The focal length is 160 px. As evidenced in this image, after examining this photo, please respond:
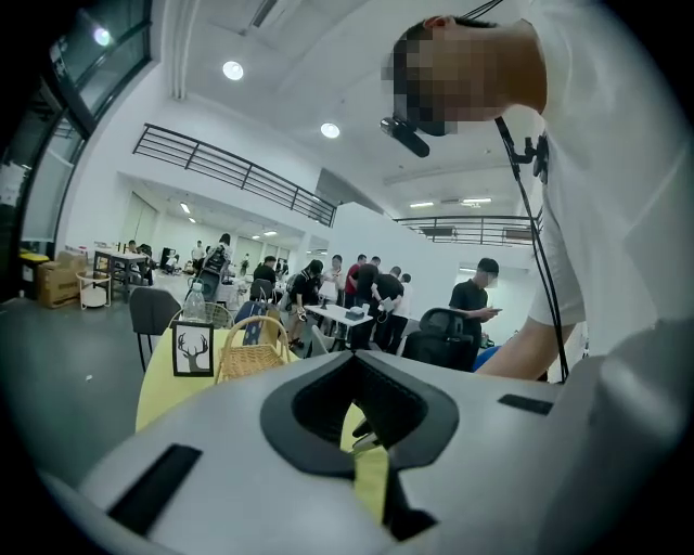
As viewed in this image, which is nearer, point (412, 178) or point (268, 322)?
point (268, 322)

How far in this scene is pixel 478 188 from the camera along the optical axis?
4.795 m

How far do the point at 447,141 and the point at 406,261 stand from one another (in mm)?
3875

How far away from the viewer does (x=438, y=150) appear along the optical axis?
391.3cm

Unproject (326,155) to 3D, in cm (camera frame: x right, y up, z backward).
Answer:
(-72.9, 402.4, -481.1)

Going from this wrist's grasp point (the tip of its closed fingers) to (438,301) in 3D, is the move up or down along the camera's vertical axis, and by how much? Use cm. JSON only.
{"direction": "down", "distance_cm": 46.4}

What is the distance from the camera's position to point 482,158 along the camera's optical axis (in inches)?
139.37

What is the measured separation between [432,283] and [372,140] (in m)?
4.544

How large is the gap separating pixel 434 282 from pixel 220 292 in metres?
3.763

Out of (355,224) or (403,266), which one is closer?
(403,266)

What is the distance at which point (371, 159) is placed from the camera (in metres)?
5.060

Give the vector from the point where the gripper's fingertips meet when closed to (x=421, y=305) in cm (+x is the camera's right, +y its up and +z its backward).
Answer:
(140.3, -54.3, -289.8)

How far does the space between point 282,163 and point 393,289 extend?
14.711ft

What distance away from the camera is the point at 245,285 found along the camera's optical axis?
9.474 feet

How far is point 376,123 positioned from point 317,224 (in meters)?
3.425

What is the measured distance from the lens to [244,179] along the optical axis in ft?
10.862

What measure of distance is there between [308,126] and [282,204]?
2482mm

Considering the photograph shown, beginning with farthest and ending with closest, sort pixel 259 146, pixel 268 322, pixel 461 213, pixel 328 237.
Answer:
pixel 461 213, pixel 328 237, pixel 259 146, pixel 268 322

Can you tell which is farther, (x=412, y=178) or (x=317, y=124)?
(x=412, y=178)

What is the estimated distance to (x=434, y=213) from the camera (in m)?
7.247

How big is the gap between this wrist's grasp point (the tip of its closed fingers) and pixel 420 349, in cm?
91.6

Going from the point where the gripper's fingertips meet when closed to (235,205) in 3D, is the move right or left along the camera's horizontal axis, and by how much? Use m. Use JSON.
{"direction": "left", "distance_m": 2.585}

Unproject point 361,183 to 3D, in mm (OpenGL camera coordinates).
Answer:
(522, 3635, -6060)

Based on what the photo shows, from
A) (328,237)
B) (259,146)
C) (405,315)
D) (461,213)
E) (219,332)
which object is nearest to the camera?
(219,332)

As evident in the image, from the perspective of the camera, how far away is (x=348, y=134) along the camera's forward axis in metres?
4.094

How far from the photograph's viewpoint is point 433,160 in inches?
173.39

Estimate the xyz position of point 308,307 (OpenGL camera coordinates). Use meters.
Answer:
(-0.500, -0.411, -1.996)
